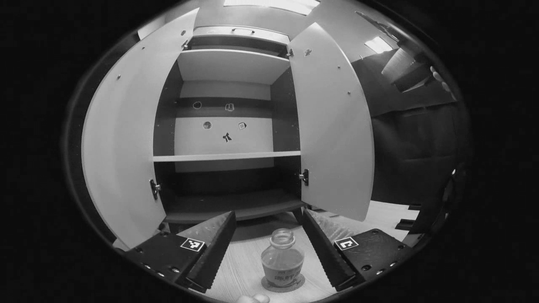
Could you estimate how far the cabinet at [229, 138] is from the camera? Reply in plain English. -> Around 62.6 cm.
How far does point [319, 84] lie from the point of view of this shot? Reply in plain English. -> 34.0 cm.
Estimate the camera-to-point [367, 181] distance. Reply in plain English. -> 23.7 cm.
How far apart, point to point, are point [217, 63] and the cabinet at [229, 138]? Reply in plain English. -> About 41.3 cm apart.
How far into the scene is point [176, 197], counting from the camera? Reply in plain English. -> Its depth is about 44.3 cm.
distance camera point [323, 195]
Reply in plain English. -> I'd say 36.6 cm.
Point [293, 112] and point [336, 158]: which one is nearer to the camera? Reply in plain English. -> It's point [336, 158].
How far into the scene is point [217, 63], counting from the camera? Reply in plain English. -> The depth is 42.2 cm.
